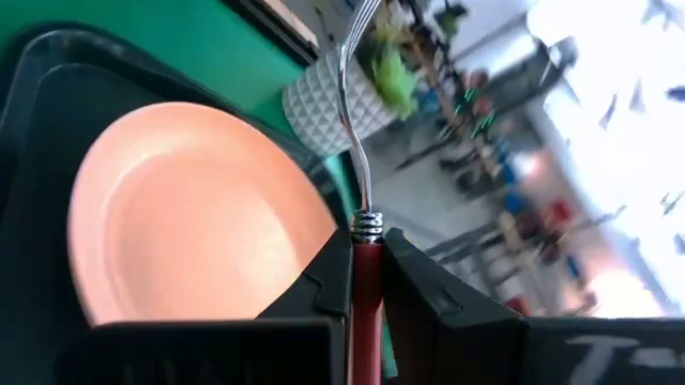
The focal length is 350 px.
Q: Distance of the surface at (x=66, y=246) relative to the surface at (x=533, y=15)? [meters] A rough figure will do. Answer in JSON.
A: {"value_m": 4.3}
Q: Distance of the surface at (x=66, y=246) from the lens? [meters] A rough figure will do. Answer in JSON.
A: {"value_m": 0.2}
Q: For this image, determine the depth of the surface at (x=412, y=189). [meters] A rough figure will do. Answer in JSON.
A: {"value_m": 3.7}
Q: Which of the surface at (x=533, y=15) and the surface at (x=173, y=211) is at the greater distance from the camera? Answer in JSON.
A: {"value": "surface at (x=533, y=15)"}
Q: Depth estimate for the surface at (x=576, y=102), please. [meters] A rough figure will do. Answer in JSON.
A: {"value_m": 3.4}
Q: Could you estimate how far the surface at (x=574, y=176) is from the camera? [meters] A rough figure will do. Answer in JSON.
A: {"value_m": 3.4}
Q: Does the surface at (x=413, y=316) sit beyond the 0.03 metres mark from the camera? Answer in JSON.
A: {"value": true}
